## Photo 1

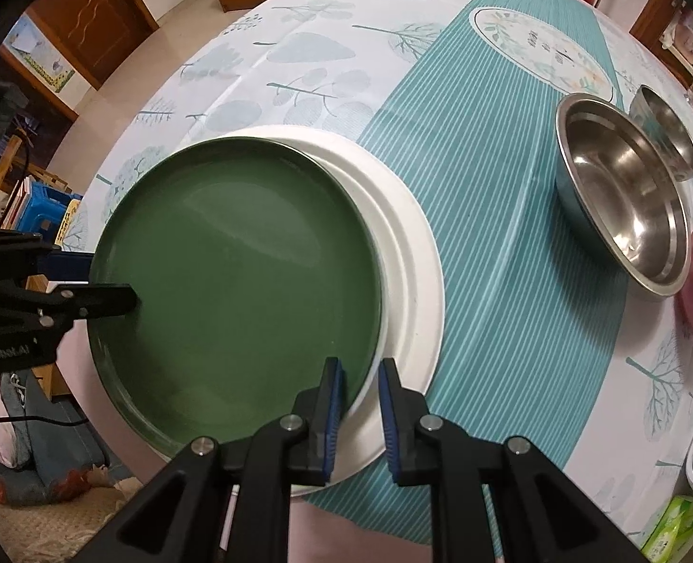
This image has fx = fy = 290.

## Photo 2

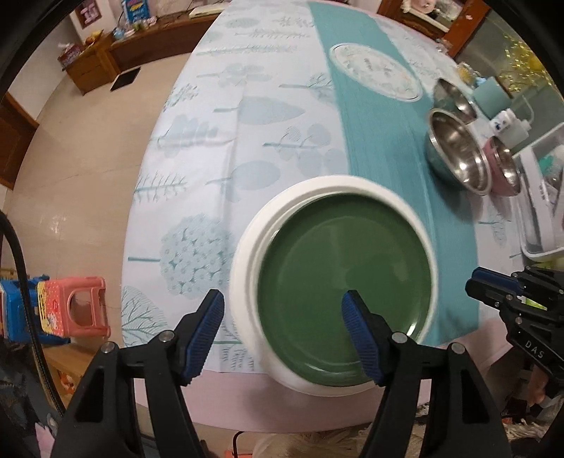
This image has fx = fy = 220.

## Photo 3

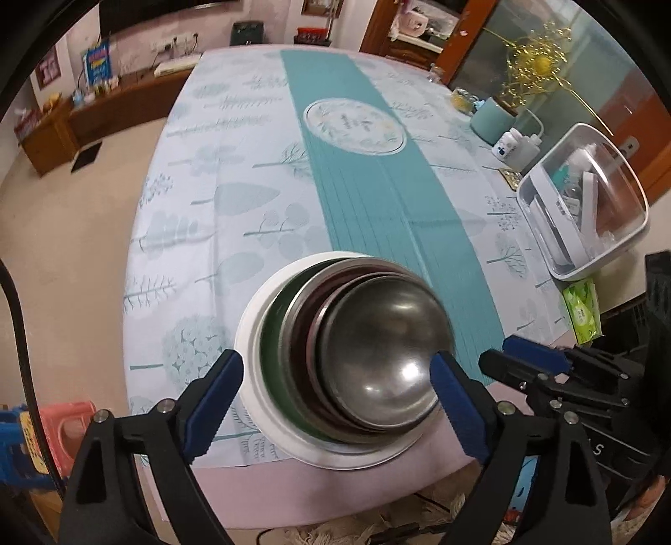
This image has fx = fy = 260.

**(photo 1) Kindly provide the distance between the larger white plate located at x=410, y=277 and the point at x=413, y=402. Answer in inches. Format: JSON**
{"value_in": 2.7}

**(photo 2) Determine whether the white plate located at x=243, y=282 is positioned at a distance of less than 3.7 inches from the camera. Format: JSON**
{"value": false}

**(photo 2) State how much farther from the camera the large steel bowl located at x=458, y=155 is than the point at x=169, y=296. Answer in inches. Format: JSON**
{"value_in": 2.6}

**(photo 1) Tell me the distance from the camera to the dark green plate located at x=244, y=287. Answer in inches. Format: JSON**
{"value_in": 5.4}

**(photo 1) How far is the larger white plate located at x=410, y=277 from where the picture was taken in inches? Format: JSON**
{"value_in": 5.6}

